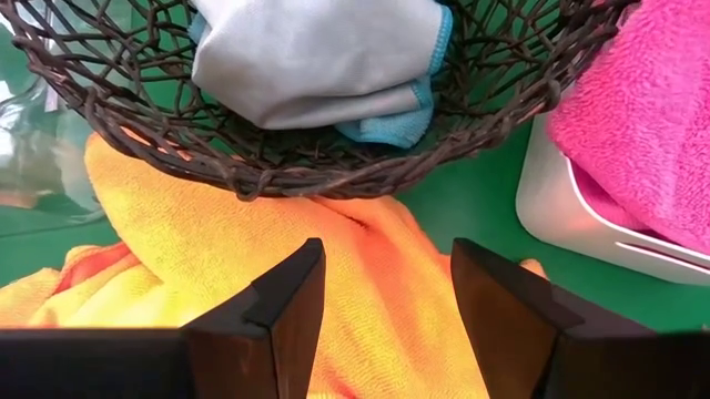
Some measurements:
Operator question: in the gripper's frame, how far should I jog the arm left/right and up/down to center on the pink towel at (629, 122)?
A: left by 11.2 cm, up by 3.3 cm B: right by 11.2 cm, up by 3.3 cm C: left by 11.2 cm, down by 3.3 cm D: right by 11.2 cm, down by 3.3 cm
B
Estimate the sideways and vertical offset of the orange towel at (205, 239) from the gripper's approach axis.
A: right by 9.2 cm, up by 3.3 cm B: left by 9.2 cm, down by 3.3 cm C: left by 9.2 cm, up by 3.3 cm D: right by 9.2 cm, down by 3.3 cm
B
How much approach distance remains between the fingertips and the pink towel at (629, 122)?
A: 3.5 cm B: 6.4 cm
B
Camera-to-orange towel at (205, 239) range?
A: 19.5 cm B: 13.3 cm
A
